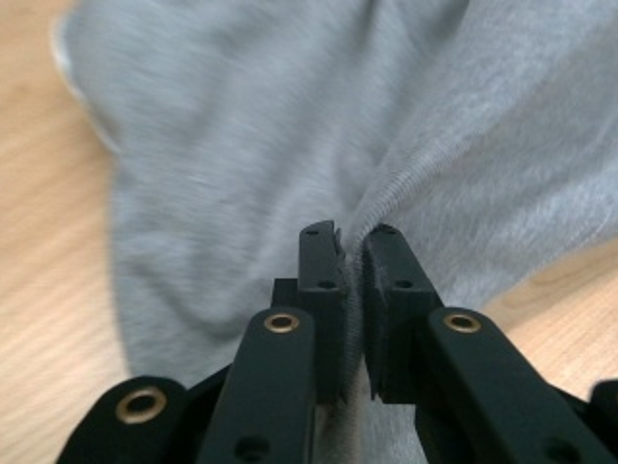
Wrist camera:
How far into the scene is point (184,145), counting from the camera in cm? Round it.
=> 18
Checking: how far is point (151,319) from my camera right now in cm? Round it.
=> 14
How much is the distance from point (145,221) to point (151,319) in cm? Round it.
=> 4
